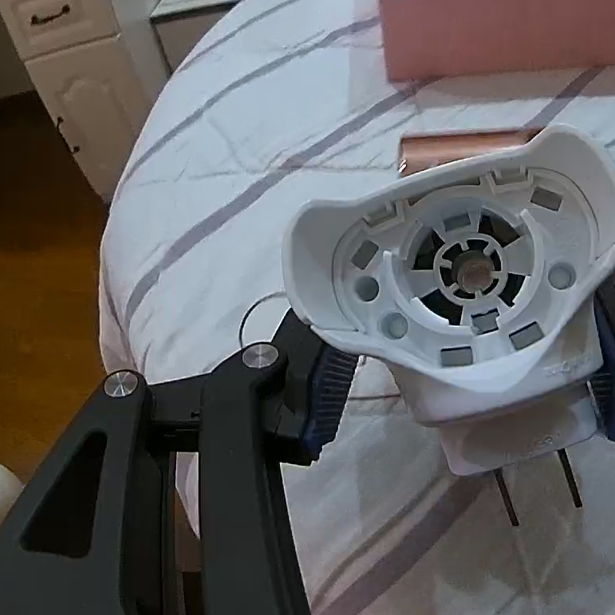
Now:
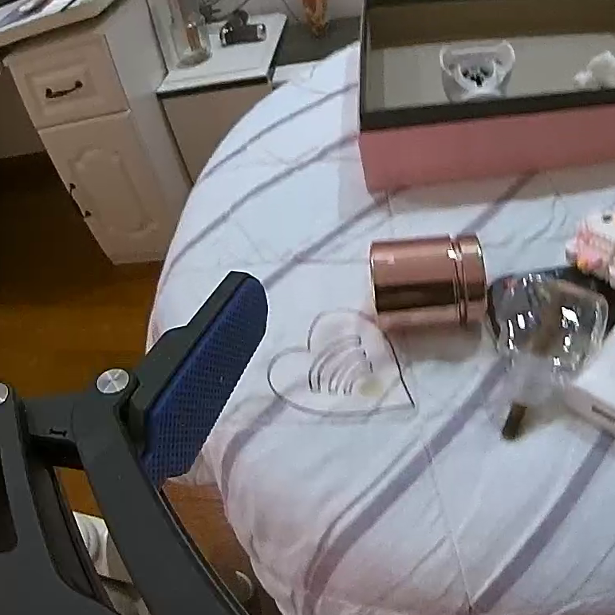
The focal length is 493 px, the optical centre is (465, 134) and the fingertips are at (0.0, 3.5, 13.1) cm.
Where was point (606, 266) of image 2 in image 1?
out of view
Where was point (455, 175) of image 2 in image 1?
[502, 65]
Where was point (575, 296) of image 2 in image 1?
out of view
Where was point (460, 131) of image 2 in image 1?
[512, 2]
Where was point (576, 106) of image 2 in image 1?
out of view
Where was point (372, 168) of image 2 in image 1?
[395, 48]
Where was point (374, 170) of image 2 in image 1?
[399, 50]
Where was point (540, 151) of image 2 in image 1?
[606, 40]
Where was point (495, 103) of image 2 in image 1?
out of view
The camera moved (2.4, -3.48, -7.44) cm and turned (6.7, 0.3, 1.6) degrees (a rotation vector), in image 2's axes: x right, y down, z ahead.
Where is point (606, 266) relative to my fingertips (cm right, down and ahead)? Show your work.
In image 1: out of view, so can't triangulate
Estimated depth ≈ 22.4 cm
Right of the camera ≈ 6.8 cm
Down from the camera ≈ 6.4 cm
Offset = (right, down, depth) - fingertips = (6.8, 6.4, 22.4) - (0.0, 3.5, 13.1) = (6.8, 2.9, 9.3) cm
Between the fingers? no
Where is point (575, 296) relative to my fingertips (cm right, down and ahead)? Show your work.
In image 1: out of view, so can't triangulate
Estimated depth ≈ 20.9 cm
Right of the camera ≈ 5.0 cm
Down from the camera ≈ 7.3 cm
Offset = (right, down, depth) - fingertips = (5.0, 7.3, 20.9) - (0.0, 3.5, 13.1) = (5.0, 3.8, 7.8) cm
Between the fingers? no
